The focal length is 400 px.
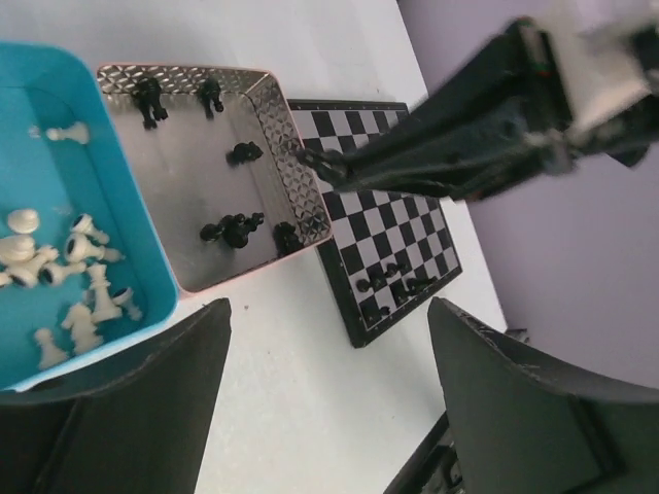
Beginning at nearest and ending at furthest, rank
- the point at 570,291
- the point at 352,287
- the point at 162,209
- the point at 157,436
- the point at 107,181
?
the point at 157,436 < the point at 107,181 < the point at 162,209 < the point at 352,287 < the point at 570,291

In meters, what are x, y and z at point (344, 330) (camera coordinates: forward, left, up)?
(0.442, -0.012, -0.089)

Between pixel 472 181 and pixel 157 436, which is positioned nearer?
pixel 157 436

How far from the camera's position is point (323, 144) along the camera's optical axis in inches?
18.26

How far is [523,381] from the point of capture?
0.072 meters

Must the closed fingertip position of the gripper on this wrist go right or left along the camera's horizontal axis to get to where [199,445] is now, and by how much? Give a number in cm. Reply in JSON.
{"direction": "left", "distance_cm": 3.5}

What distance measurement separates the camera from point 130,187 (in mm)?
264

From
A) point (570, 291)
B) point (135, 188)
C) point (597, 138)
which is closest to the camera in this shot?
point (597, 138)

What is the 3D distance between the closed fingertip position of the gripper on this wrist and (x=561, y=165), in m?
0.130

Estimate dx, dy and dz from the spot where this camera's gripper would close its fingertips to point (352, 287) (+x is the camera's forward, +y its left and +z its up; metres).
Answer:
(0.296, -0.023, -0.024)

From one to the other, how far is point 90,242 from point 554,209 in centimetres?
72.8

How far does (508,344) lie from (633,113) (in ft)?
0.631

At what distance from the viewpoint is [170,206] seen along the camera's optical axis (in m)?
0.328

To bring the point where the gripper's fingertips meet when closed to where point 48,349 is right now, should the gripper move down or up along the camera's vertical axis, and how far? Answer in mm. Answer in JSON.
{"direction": "down", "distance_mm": 43}

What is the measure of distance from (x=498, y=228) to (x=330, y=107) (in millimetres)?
467

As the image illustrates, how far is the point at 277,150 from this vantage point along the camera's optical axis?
41.3 cm

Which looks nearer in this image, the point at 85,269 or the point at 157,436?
the point at 157,436

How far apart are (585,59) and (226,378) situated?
31.6 centimetres

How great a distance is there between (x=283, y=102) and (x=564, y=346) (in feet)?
2.357

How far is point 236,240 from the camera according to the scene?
35.2 centimetres

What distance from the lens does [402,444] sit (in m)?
0.469

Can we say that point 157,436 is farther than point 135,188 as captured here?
No

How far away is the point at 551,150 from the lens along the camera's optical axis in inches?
7.48

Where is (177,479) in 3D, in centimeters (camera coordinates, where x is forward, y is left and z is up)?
(9.6, 3.8, -5.5)

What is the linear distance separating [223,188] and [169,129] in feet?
0.221

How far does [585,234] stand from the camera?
2.310ft

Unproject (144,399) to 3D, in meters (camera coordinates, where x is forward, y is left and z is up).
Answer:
(0.080, 0.038, -0.030)
